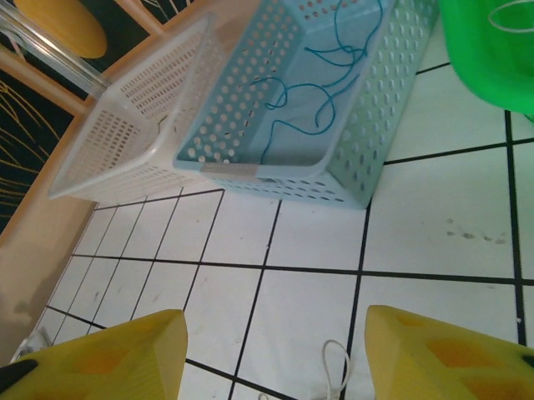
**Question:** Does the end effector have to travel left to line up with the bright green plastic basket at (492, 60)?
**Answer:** no

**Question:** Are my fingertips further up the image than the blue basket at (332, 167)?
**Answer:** No.

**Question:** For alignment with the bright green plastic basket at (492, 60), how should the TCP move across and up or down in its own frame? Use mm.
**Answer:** Move 111 mm right and 64 mm up.

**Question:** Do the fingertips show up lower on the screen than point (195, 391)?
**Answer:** No.

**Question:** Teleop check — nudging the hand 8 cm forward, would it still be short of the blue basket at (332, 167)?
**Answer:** yes

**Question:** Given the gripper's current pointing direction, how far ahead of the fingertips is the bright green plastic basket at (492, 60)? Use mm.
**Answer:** I'd say 112 mm.

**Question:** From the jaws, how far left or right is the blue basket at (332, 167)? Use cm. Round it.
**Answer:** Probably 4 cm right.

